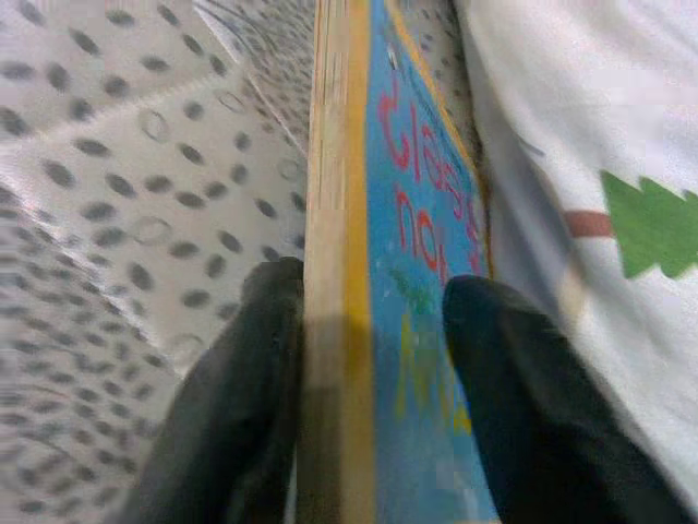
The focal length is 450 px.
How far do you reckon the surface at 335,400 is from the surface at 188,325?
around 62 millimeters

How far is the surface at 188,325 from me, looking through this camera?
around 121 millimeters

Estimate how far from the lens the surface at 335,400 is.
around 76 millimeters

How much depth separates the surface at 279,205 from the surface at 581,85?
around 29 millimeters

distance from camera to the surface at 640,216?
around 158 millimeters

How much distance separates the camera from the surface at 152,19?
around 142 millimeters

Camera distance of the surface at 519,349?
around 69 millimeters

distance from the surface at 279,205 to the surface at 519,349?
around 99 millimeters

